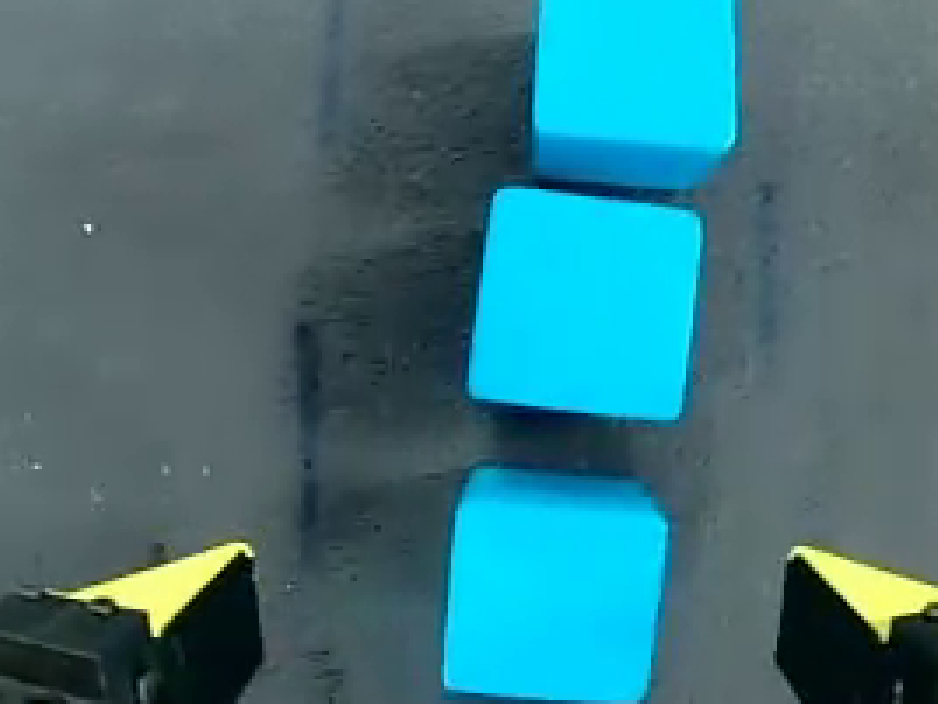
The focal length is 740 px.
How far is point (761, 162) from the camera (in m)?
0.13
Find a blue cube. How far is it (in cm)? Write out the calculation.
Location: (635, 106)
Edge pixels: (535, 67), (738, 80)
Apparent size = sqrt((738 - 535)^2 + (80 - 67)^2) = 203 px
Actual size ≈ 3.0 cm
Depth = focal length * actual size / apparent size = 740 * 3.0 / 203 = 10.9 cm
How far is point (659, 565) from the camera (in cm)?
9.5
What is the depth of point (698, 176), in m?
0.12
